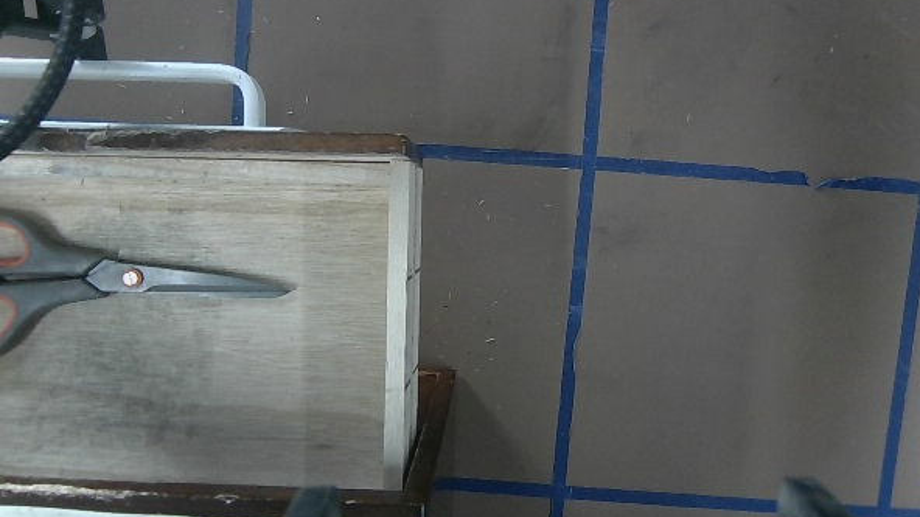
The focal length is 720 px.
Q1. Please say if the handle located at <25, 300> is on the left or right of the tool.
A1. left

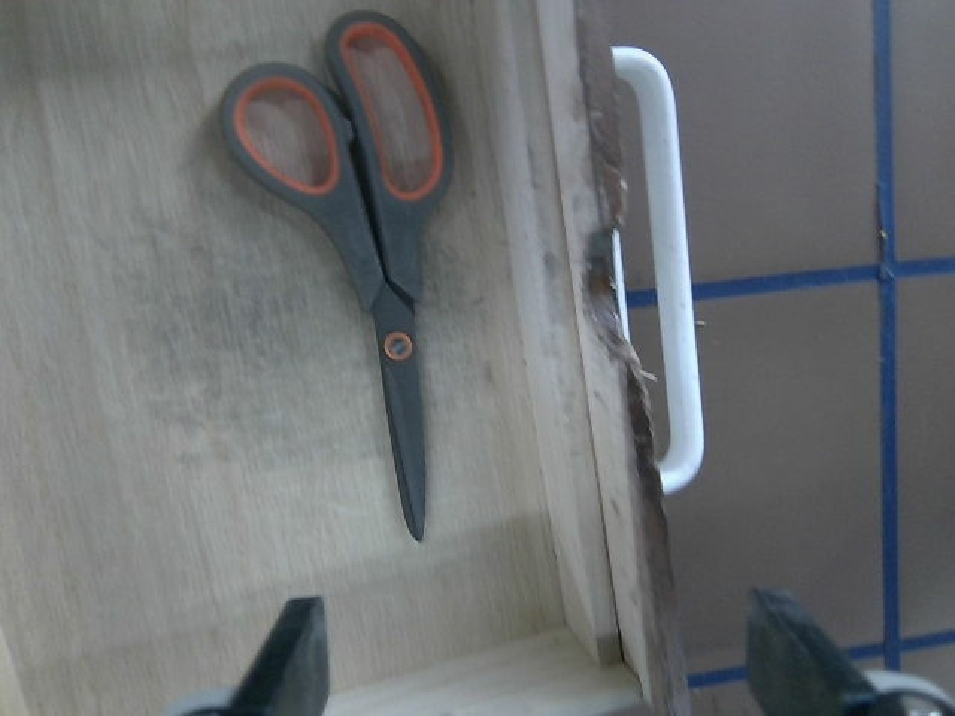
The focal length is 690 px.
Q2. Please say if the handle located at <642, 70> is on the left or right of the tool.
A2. right

